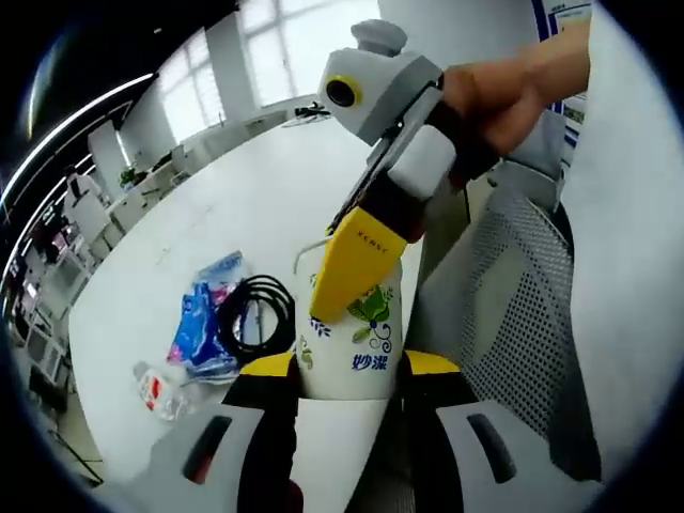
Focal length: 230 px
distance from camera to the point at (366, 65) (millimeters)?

Close to 96 mm.

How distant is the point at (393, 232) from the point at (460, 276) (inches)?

roughly 5.2 in

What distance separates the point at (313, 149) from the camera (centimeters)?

The point at (313, 149) sits about 78.8 cm away.

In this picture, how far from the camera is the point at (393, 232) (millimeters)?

That's 94 mm.

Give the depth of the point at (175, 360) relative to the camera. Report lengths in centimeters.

Its depth is about 19.1 cm.

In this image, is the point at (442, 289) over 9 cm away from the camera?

Yes.

